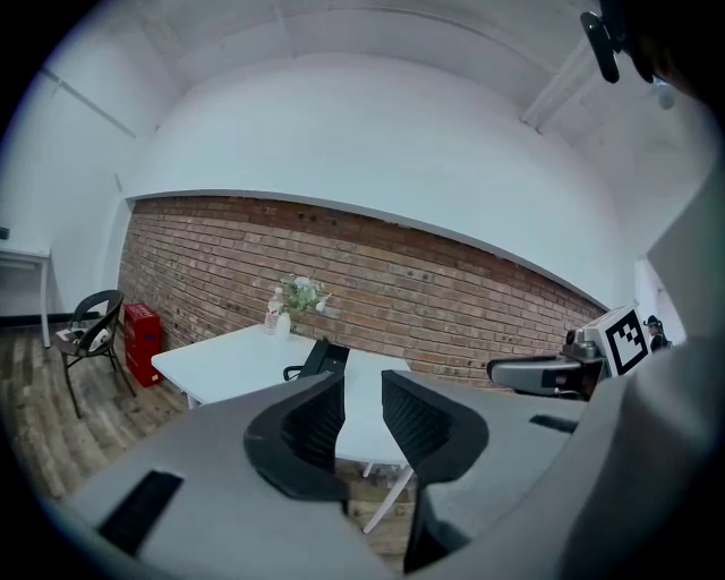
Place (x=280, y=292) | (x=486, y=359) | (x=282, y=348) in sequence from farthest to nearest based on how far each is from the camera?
(x=486, y=359), (x=280, y=292), (x=282, y=348)

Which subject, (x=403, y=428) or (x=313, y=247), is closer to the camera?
(x=403, y=428)

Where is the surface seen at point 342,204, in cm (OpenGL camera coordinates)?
(-9.9, 40.3, -76.8)

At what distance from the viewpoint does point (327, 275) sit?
2.874ft

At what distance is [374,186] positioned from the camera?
2.461ft

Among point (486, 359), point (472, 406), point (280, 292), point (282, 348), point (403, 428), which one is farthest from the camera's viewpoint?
point (486, 359)

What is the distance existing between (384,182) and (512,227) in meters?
0.74

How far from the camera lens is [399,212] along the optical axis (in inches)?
29.39

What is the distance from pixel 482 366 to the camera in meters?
0.86

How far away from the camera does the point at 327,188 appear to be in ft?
2.45

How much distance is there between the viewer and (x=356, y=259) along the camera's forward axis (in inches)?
34.65

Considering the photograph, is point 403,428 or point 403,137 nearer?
point 403,428

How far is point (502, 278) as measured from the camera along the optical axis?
2.881 ft

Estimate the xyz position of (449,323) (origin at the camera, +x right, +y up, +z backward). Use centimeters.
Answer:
(46.8, -19.0, -86.9)

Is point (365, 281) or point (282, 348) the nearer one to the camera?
point (282, 348)

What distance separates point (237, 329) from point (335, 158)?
109.9 centimetres

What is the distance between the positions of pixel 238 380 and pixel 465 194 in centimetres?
119.6

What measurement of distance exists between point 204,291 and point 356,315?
0.99m

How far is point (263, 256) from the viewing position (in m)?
0.88

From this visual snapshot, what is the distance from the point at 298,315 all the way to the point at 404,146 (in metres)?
1.08

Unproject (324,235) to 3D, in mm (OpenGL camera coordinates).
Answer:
(-208, 288, -885)

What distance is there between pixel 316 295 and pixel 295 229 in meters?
0.43

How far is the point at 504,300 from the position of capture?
87.4 centimetres
